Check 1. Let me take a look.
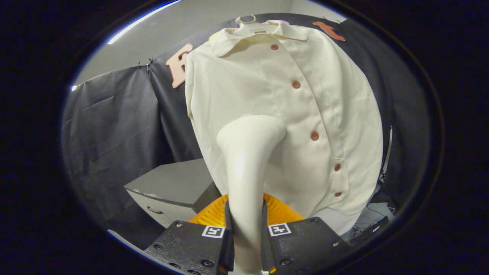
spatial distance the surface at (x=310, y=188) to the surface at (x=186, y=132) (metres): 0.754
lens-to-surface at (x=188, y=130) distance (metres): 0.724
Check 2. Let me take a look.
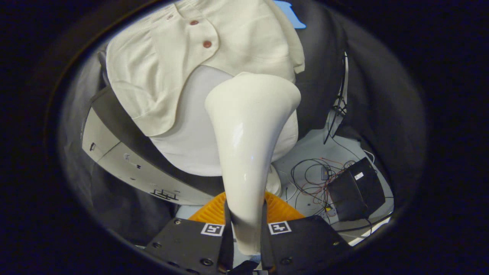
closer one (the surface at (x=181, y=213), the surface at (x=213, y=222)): surface at (x=213, y=222)
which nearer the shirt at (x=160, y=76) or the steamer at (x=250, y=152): steamer
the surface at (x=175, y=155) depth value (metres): 0.271
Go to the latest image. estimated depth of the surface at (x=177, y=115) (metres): 0.205
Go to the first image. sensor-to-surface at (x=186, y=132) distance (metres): 0.732
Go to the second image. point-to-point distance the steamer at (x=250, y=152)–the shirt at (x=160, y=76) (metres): 0.214
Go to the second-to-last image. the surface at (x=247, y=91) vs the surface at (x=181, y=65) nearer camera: surface at (x=247, y=91)
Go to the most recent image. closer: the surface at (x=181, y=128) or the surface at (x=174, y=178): surface at (x=181, y=128)
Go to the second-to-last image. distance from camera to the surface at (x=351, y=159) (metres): 0.175
